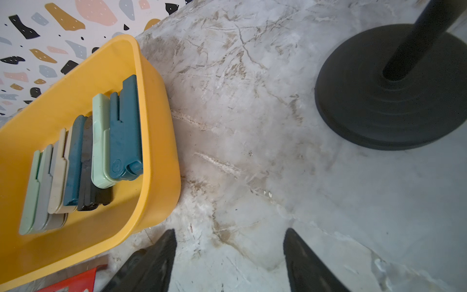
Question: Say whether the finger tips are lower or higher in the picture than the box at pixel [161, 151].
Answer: Lower.

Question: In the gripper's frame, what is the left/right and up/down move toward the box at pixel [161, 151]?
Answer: Left: 7.3 cm, then up: 0.6 cm.

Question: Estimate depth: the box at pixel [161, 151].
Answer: 17.1 cm.

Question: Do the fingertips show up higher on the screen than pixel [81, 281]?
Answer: Yes.

